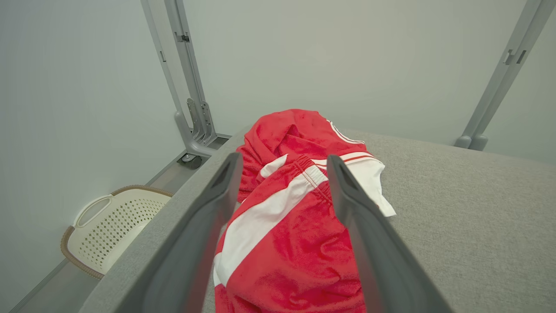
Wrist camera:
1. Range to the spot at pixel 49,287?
It's 50.9 cm away.
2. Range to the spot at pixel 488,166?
It's 34.0 cm away.
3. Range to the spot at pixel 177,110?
It's 79.1 cm away.
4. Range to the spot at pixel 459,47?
It's 51.9 cm away.
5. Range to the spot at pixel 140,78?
It's 63.5 cm away.
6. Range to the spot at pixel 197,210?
It's 7.1 cm away.
